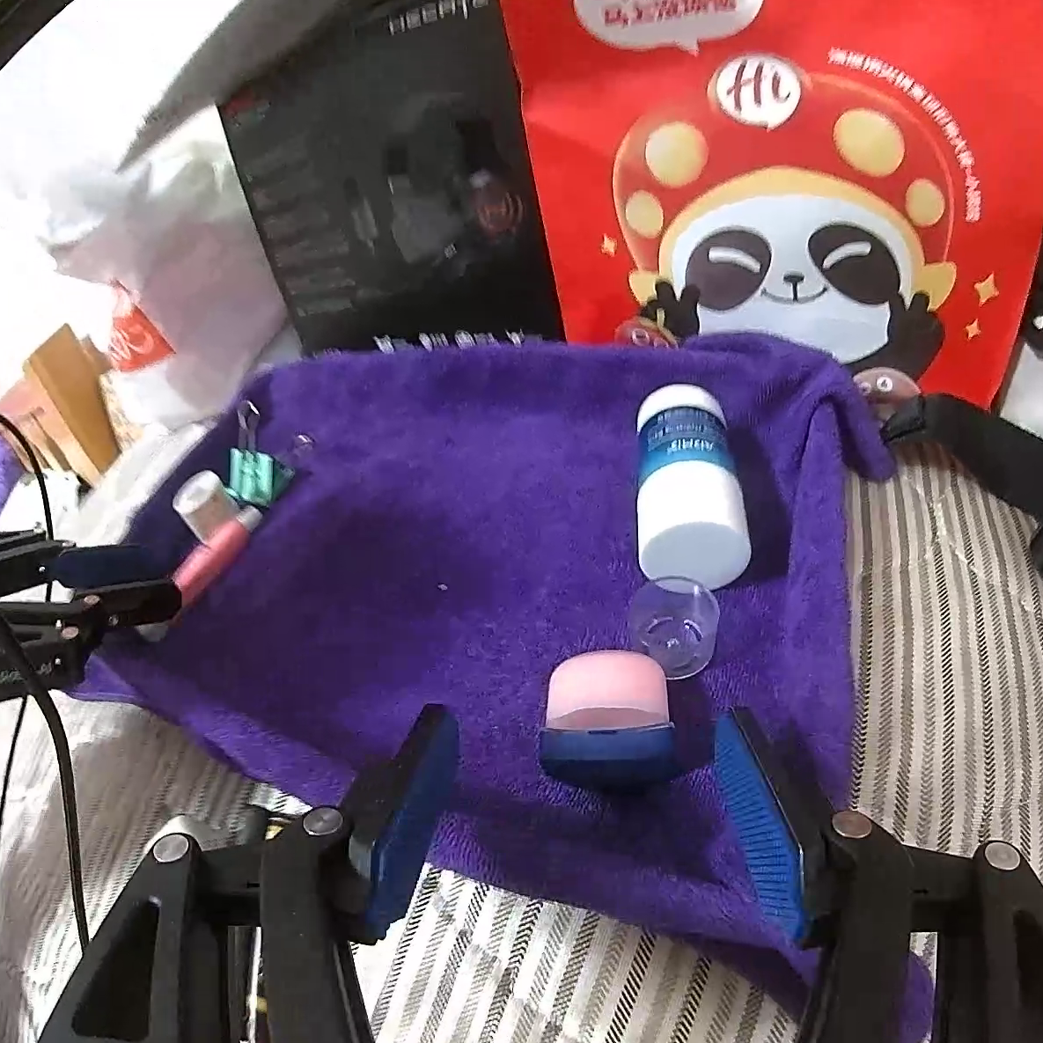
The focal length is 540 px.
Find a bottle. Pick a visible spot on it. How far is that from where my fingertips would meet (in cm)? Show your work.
Where the fingertips would meet: pixel (592, 727), depth: about 12.9 cm
Bottle: pixel (691, 517), depth: about 15.7 cm
Forward = object depth - fingertip depth = 15.7 - 12.9 = 2.8 cm
Right of the fingertips: about 2.9 cm
Down from the fingertips: about -5.4 cm
Distance = sqrt(forward^2 + right^2 + down^2) = sqrt(2.8^2 + 2.9^2 + (-5.4)^2) = 6.7 cm
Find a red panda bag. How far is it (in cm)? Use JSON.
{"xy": [813, 164], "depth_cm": 15.2}
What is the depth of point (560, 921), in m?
0.124
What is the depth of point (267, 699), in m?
0.176
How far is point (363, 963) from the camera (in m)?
0.119
